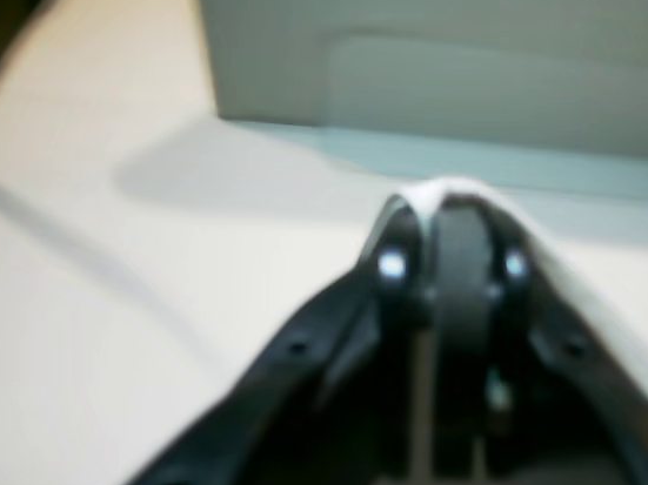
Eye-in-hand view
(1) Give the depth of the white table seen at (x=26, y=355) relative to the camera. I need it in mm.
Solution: Close to 452 millimeters.
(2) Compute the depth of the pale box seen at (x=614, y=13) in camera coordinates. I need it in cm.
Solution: It's 50.0 centimeters away.
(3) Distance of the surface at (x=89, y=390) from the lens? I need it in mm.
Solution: It's about 431 millimeters away.
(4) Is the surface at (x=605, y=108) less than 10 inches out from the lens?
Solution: No.
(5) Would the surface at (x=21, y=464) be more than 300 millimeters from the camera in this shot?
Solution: Yes.
